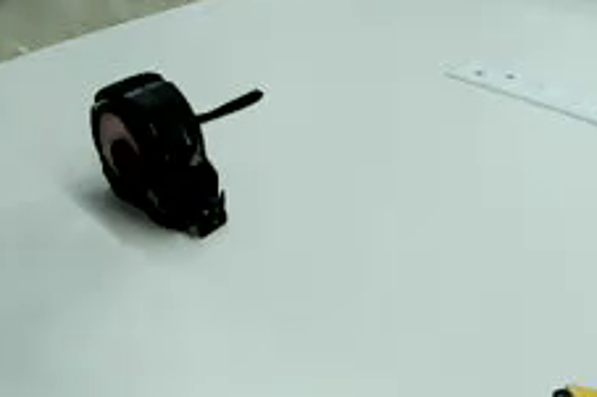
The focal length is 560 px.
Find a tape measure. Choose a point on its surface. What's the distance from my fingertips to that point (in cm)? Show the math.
Where the fingertips would meet: at (252, 373), depth ≈ 12.5 cm
Tape measure: at (161, 145), depth ≈ 32.9 cm
Forward = object depth − fingertip depth = 32.9 − 12.5 = 20.4 cm
Right of the fingertips ≈ -4.8 cm
Down from the fingertips ≈ -4.6 cm
Total distance = √(forward² + right² + down²) = √(20.4² + (-4.8)² + (-4.6)²) = 21.5 cm
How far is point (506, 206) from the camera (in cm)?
33.6
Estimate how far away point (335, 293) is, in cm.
28.6
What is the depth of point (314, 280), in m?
0.30
